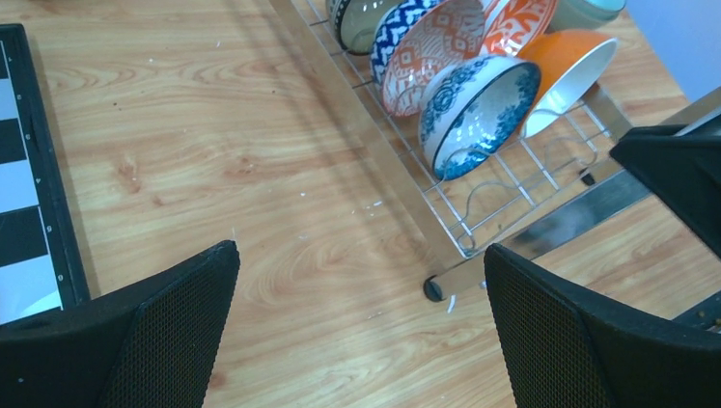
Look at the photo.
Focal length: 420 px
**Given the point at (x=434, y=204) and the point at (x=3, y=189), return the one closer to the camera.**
Going with the point at (x=3, y=189).

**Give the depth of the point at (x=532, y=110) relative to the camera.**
The point at (x=532, y=110) sits about 13 inches away.

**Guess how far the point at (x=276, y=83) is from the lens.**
Looks like 16 inches.

